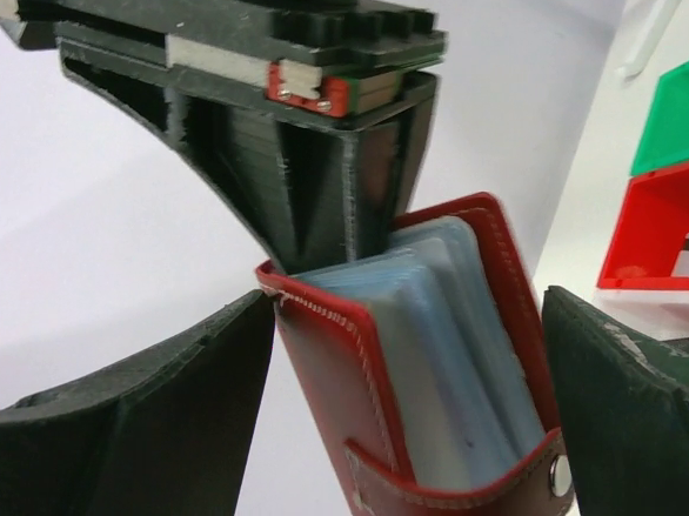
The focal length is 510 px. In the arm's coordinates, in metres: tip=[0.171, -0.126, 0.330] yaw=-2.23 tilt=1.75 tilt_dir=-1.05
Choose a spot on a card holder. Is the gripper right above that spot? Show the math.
Card holder: pixel (327, 328)
Where the gripper would land: (407, 299)
Error right in the picture ≈ -0.001 m
Error up in the picture ≈ -0.025 m
Picture right, in the arm's axes = (cos(yaw), sin(yaw)) = (cos(-2.23), sin(-2.23)) = (-0.612, -0.790)
Picture up, in the arm's axes = (-sin(yaw), cos(yaw)) = (0.790, -0.612)
Move = error right × picture right + error up × picture up = -0.001 × (-0.612, -0.790) + (-0.025) × (0.790, -0.612) = (-0.019, 0.016) m
New position = tip + move = (0.171, -0.126) + (-0.019, 0.016) = (0.152, -0.110) m
Distance to move = √((-0.019)² + 0.016²) = 0.025 m
Lined up (within 0.02 m)? 0.025 ≥ 0.02, so no
